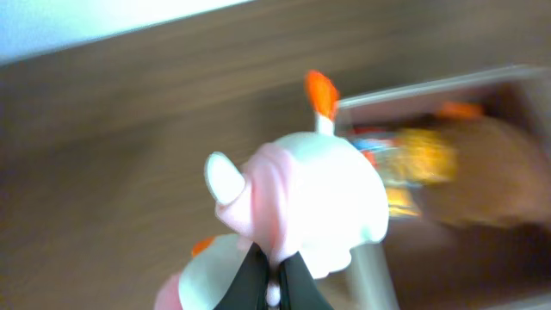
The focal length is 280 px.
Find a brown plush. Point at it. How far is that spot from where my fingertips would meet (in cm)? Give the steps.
Where the fingertips would meet: at (273, 254), depth ≈ 9.5 cm
Brown plush: at (496, 195), depth ≈ 25.0 cm
Forward = object depth - fingertip depth = 25.0 - 9.5 = 15.5 cm
Right of the fingertips ≈ 20.0 cm
Down from the fingertips ≈ 0.2 cm
Total distance = √(forward² + right² + down²) = √(15.5² + 20.0² + 0.2²) = 25.3 cm
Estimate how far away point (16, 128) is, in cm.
36.8
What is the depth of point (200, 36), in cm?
39.9
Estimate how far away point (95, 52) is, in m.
0.398
